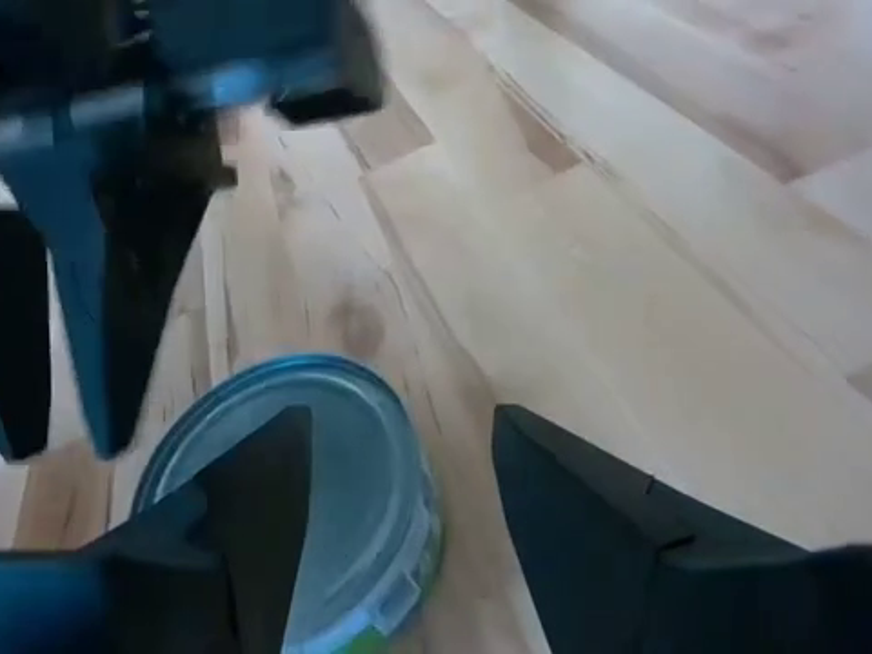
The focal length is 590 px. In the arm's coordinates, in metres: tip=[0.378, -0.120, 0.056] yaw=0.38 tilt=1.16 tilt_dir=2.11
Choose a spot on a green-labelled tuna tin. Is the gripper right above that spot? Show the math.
Green-labelled tuna tin: at (371, 556)
Spot straight below the gripper: (487, 573)
Offset right in the image ~ -0.025 m
Offset up in the image ~ -0.001 m
Image right, in the arm's axes = (cos(yaw), sin(yaw)) = (cos(0.38), sin(0.38)) = (0.929, 0.371)
Image up, in the arm's axes = (-sin(yaw), cos(yaw)) = (-0.371, 0.929)
Move = offset right * image right + offset up * image up = -0.025 * (0.929, 0.371) + (-0.001) * (-0.371, 0.929) = (-0.023, -0.010) m
Goal = tip + move = (0.378, -0.120) + (-0.023, -0.010) = (0.355, -0.130) m
Distance to move = sqrt((-0.023)**2 + (-0.010)**2) = 0.025 m
Lined up (within 0.02 m)? 0.025 >= 0.02, so no
